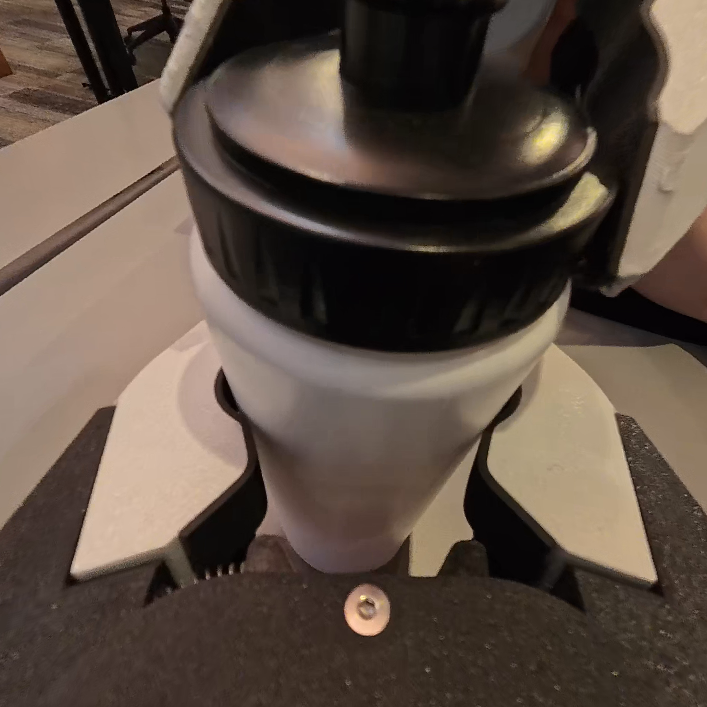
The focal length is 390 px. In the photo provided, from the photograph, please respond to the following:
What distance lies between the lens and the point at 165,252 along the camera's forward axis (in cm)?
34.0

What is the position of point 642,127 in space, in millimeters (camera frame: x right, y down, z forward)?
(41, -32, 51)

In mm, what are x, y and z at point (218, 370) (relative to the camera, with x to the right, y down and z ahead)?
(-34, 4, 99)

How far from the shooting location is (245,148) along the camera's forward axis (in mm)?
43

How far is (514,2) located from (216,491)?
0.464 ft

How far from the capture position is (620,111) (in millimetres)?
60

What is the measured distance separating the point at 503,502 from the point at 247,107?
0.235 ft

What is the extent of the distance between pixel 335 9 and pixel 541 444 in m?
0.10

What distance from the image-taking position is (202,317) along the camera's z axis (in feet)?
0.97

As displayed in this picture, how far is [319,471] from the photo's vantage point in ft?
0.28

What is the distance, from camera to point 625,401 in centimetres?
27.6

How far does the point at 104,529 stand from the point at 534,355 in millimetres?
74

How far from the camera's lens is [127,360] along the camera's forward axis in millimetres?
270

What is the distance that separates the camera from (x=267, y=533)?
0.691 feet

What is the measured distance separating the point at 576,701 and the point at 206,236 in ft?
0.23

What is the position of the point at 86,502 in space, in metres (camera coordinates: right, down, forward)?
(-0.045, 0.025, 0.069)

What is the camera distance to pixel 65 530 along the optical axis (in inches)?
2.54

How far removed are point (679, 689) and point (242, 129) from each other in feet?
0.28
